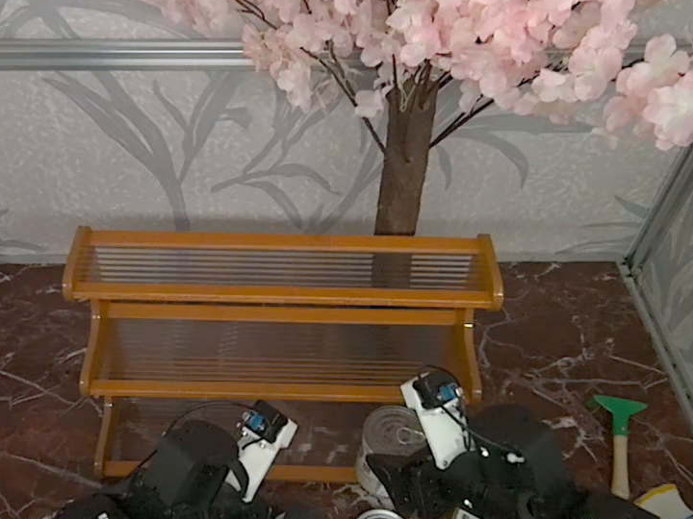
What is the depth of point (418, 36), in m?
0.625
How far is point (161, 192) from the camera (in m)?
1.169
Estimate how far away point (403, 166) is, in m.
0.847
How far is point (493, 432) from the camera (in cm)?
61.0
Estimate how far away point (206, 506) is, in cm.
62.6
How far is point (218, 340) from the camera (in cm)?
111.8
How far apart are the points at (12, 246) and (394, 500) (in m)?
0.847
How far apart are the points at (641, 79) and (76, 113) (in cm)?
78.7
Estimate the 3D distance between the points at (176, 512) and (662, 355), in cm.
91.5
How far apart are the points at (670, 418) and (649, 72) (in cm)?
68.7
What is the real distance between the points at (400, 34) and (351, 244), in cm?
27.2
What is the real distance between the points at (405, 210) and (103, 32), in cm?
47.6
